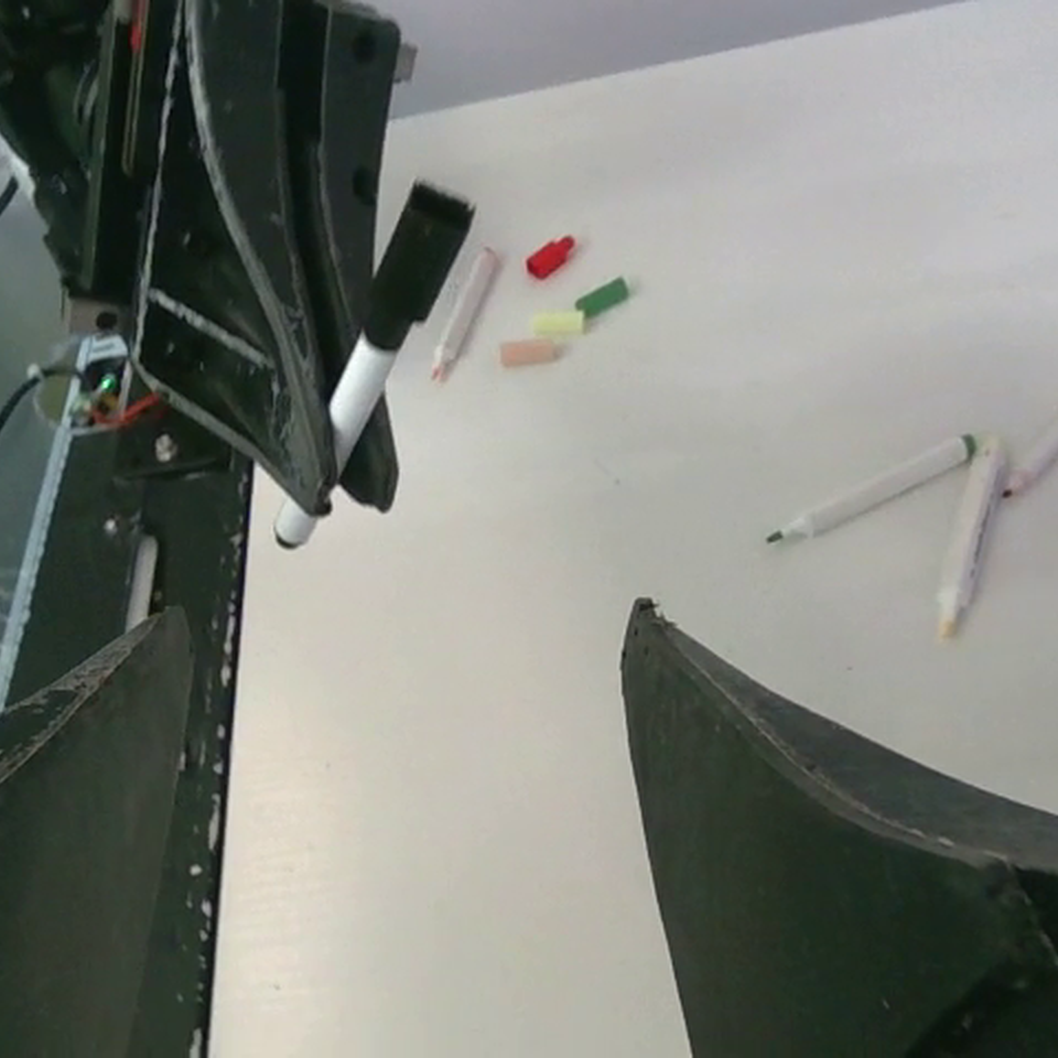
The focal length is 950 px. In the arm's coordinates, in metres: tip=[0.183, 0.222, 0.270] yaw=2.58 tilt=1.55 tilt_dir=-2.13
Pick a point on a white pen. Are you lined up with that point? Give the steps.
White pen: at (951, 452)
Going straight down, the gripper lands at: (539, 998)
Gap right in the image ~ 0.217 m
Gap up in the image ~ 0.226 m
Image right, in the arm's axes = (cos(yaw), sin(yaw)) = (cos(2.58), sin(2.58)) = (-0.846, 0.533)
Image up, in the arm's axes = (-sin(yaw), cos(yaw)) = (-0.533, -0.846)
Move = gap right * image right + gap up * image up = 0.217 * (-0.846, 0.533) + 0.226 * (-0.533, -0.846) = (-0.304, -0.076) m
Goal = tip + move = (0.183, 0.222) + (-0.304, -0.076) = (-0.121, 0.146) m
Distance to move = sqrt((-0.304)**2 + (-0.076)**2) = 0.313 m
Lined up (within 0.02 m)? 0.313 >= 0.02, so no
